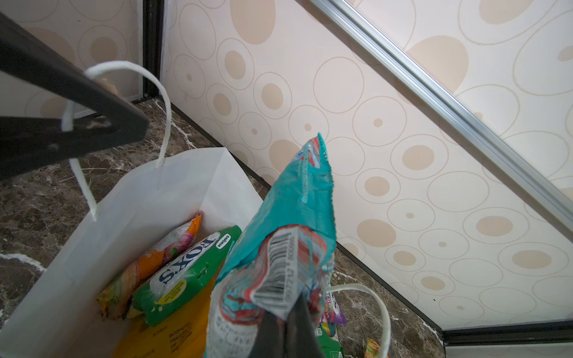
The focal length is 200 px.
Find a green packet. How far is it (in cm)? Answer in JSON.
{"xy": [176, 284], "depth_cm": 23.0}
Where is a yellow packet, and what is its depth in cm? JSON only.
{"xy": [176, 338], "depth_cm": 23.3}
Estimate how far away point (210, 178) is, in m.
0.272
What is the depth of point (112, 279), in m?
0.242
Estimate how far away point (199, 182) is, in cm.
26.5
